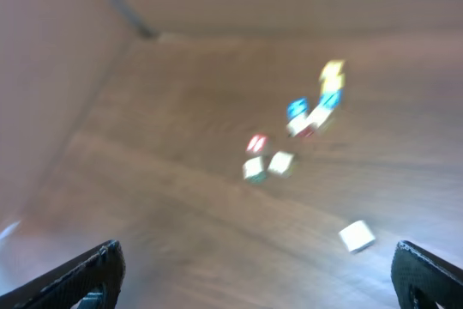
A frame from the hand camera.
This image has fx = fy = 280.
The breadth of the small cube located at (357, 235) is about 1.5 inches.
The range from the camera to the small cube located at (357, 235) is 14.9 inches.
